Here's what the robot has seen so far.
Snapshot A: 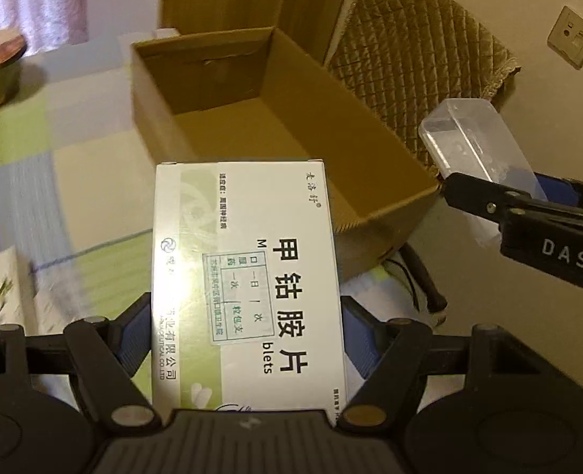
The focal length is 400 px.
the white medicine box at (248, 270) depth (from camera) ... 5.6 inches
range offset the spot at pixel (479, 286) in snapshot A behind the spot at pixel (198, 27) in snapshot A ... 7.5 inches
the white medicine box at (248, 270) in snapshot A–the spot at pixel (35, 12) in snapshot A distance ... 63.1 inches
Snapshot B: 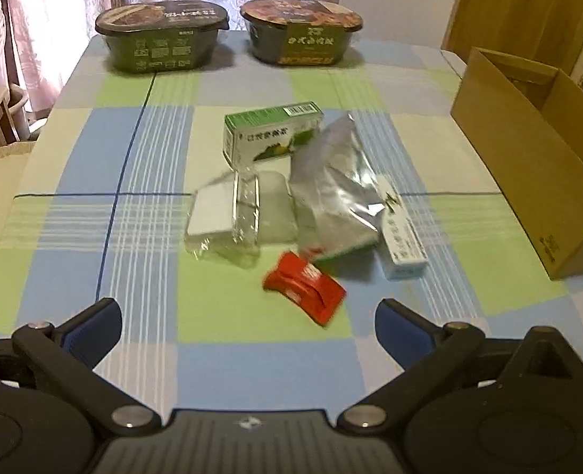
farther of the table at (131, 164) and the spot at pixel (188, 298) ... The table at (131, 164)
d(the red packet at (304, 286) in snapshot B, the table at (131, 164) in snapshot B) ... 9.9 inches
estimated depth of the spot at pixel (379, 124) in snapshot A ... 16.7 inches
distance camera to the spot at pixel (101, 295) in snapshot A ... 14.3 inches
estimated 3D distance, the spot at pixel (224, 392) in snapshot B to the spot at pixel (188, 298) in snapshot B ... 3.6 inches
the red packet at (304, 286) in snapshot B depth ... 13.5 inches
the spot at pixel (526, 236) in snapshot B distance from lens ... 17.8 inches
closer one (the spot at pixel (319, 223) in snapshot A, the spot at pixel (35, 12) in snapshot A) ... The spot at pixel (319, 223) in snapshot A
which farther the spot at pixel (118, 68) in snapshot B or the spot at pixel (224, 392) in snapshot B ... The spot at pixel (118, 68) in snapshot B
